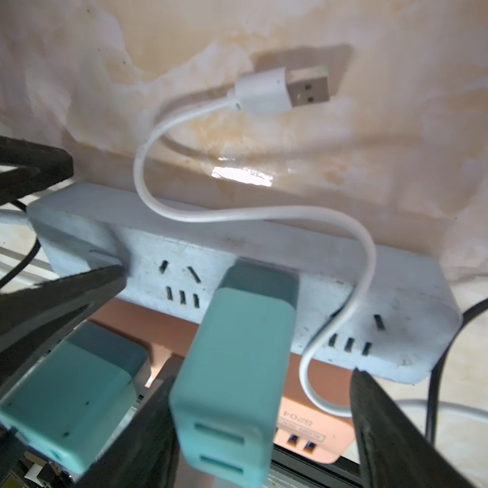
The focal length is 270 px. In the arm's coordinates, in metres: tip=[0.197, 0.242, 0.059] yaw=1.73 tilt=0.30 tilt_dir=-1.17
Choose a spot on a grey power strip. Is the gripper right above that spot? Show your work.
Grey power strip: pixel (94, 224)
Spot straight below the gripper: (268, 392)
Error right in the image ≈ -0.082 m
Error up in the image ≈ 0.038 m
Image right, in the arm's axes = (cos(yaw), sin(yaw)) = (cos(1.73), sin(1.73)) = (-0.159, 0.987)
Image up, in the arm's axes = (-sin(yaw), cos(yaw)) = (-0.987, -0.159)
Move = error right × image right + error up × image up = -0.082 × (-0.159, 0.987) + 0.038 × (-0.987, -0.159) = (-0.024, -0.087) m
Goal = tip + move = (0.197, 0.242) + (-0.024, -0.087) = (0.173, 0.155) m
Length of the move = √((-0.024)² + (-0.087)²) = 0.090 m
Lined up (within 0.02 m)? 0.090 ≥ 0.02, so no
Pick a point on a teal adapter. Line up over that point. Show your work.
Teal adapter: pixel (227, 390)
Spot straight below the gripper: (268, 392)
Error right in the image ≈ -0.006 m
Error up in the image ≈ 0.026 m
Image right, in the arm's axes = (cos(yaw), sin(yaw)) = (cos(1.73), sin(1.73)) = (-0.159, 0.987)
Image up, in the arm's axes = (-sin(yaw), cos(yaw)) = (-0.987, -0.159)
Move = error right × image right + error up × image up = -0.006 × (-0.159, 0.987) + 0.026 × (-0.987, -0.159) = (-0.025, -0.010) m
Goal = tip + move = (0.197, 0.242) + (-0.025, -0.010) = (0.172, 0.232) m
Length of the move = √((-0.025)² + (-0.010)²) = 0.027 m
Lined up before moving (within 0.02 m)? 0.027 ≥ 0.02, so no
